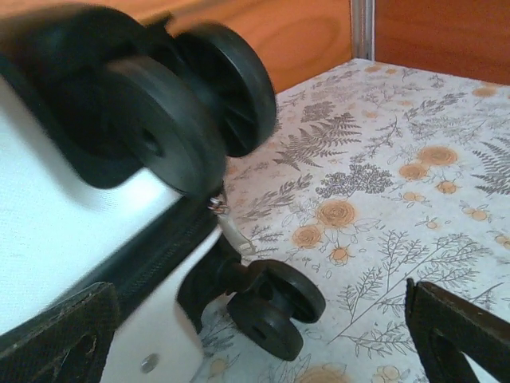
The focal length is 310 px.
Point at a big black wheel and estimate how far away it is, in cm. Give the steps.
Location: (162, 121)
Edge pixels: (109, 63), (217, 184)
Size in the image = √((217 - 109)² + (184 - 63)²) = 162 px
Physical size ≈ 5.6 cm
Depth = focal length · physical size / size in the image = 310 · 5.6 / 162 = 10.7 cm
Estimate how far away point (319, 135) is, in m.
0.45
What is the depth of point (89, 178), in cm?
12.6
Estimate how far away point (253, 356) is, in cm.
22.6
